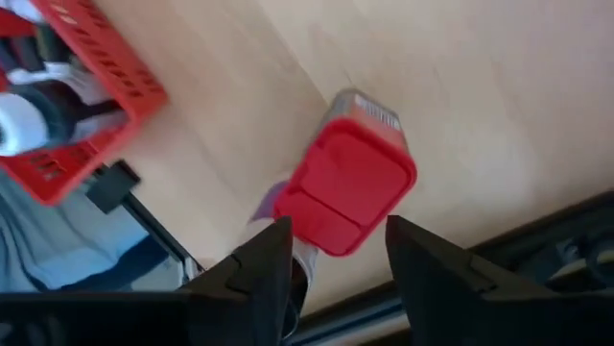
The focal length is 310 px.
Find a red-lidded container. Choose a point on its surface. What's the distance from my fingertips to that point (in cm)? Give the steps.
Where the fingertips would meet: pixel (338, 227), depth ≈ 10.9 cm
Red-lidded container: pixel (350, 183), depth ≈ 14.0 cm
Forward = object depth - fingertip depth = 14.0 - 10.9 = 3.1 cm
Right of the fingertips ≈ 0.8 cm
Down from the fingertips ≈ -1.5 cm
Total distance = sqrt(forward^2 + right^2 + down^2) = sqrt(3.1^2 + 0.8^2 + (-1.5)^2) = 3.5 cm
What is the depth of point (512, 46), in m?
0.17
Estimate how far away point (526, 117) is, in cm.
18.8
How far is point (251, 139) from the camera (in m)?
0.23
